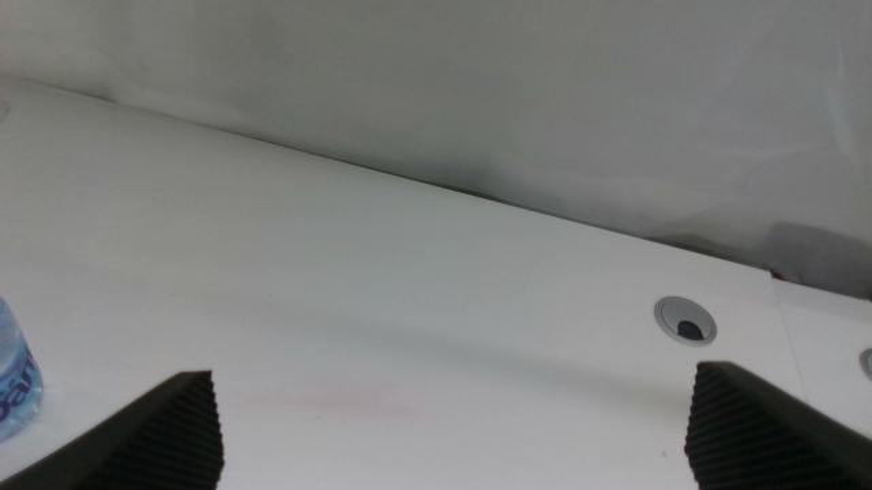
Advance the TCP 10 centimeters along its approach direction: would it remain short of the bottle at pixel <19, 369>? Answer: yes
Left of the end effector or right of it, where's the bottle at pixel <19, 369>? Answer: left
